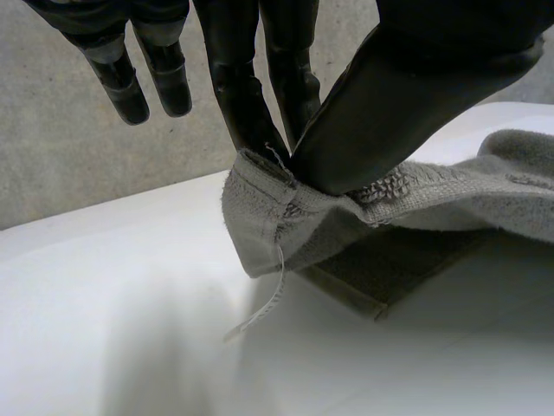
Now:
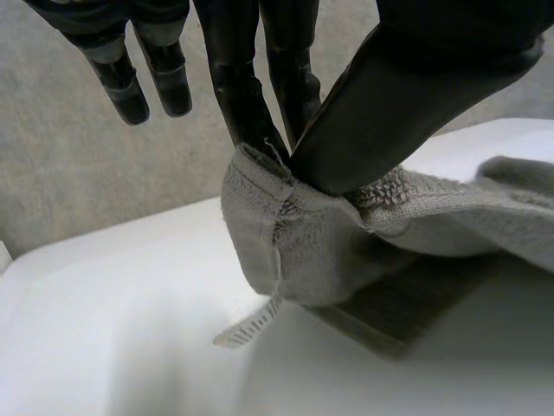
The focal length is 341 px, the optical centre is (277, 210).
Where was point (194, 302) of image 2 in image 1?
[165, 289]
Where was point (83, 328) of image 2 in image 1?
[43, 317]
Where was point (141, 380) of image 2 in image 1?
[99, 377]
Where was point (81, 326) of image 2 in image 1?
[42, 315]
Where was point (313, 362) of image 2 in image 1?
[288, 359]
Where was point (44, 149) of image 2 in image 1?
[9, 122]
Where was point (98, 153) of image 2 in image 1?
[70, 129]
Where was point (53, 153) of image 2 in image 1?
[19, 127]
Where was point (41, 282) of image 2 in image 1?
[5, 266]
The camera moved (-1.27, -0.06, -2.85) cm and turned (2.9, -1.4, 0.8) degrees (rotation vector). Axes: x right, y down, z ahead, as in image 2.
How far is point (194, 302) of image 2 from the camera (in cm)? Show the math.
In image 1: (165, 289)
Lens distortion: small
Without the rotation = (165, 289) rotated by (-2.9, 1.4, -0.8) degrees = (174, 308)
Shift in x = 174 - 194 = -20 px
Pixels from centre = 174 - 277 = -103 px
Depth = (focal length · move right - pixels from centre · move ahead) / shift = (341 · (-1.27) - (-103) · (-2.85)) / (-20) = (-433.07 - 293.55) / (-20) = -726.62 / (-20) = 36.3 cm
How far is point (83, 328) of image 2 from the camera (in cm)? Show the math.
In image 1: (43, 317)
Lens distortion: small
Without the rotation = (43, 317) rotated by (-2.9, 1.4, -0.8) degrees = (53, 338)
Shift in x = 53 - 83 = -30 px
Pixels from centre = 53 - 277 = -224 px
Depth = (focal length · move right - pixels from centre · move ahead) / shift = (341 · (-1.27) - (-224) · (-2.85)) / (-30) = (-433.07 - 638.4) / (-30) = -1071.47 / (-30) = 35.7 cm
